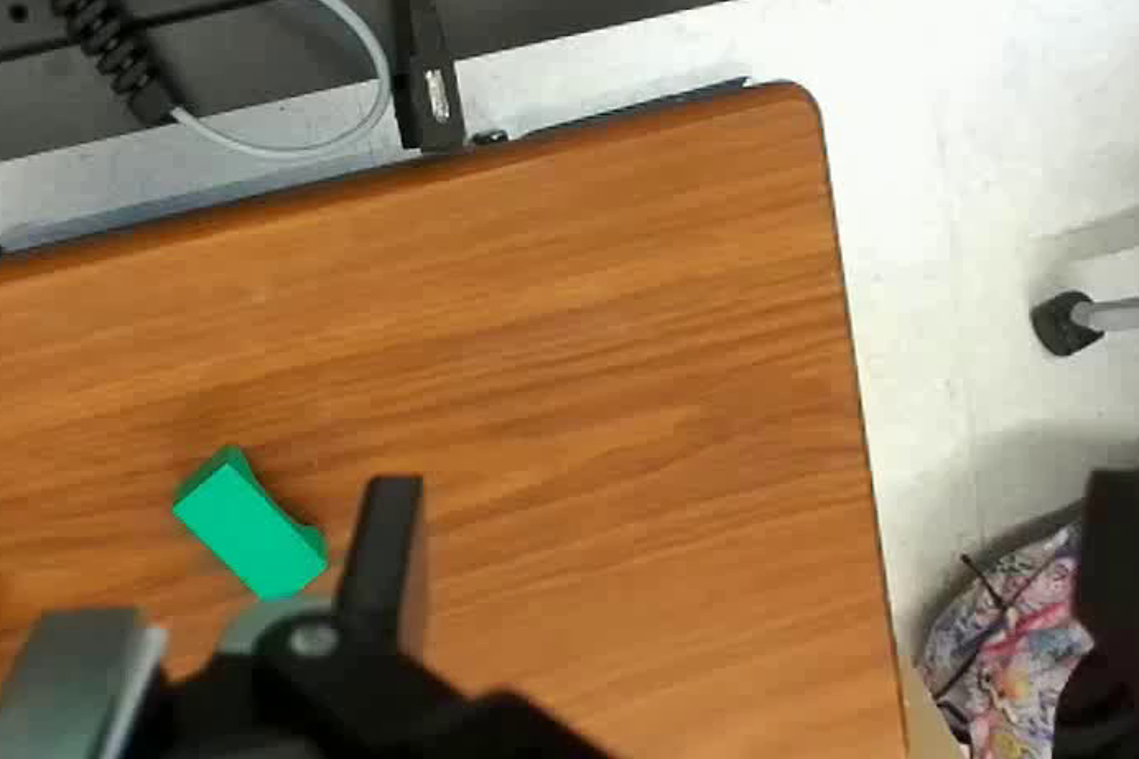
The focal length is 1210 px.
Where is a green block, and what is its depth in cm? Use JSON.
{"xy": [272, 549], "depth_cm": 47.6}
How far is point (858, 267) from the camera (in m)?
1.304
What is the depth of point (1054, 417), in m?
1.392
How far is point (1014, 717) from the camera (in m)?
1.283
